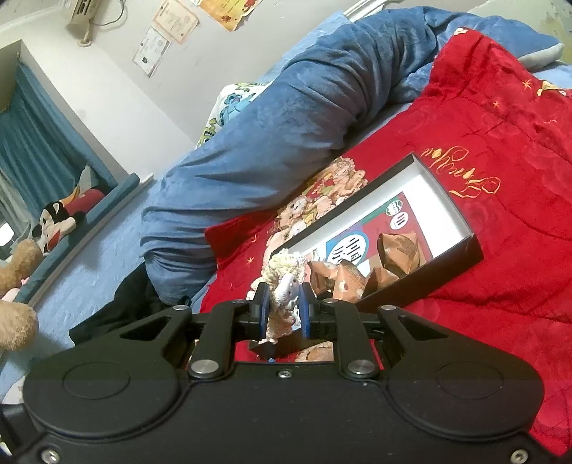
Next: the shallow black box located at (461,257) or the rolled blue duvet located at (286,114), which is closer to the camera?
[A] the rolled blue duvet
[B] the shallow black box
B
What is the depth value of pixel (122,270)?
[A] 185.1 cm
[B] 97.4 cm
B
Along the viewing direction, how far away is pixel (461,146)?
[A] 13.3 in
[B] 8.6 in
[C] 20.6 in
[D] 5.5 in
A
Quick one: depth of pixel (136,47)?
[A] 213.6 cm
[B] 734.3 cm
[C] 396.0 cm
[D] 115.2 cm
D
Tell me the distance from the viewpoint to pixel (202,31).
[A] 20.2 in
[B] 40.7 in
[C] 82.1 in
B
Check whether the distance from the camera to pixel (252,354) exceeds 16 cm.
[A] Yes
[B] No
A
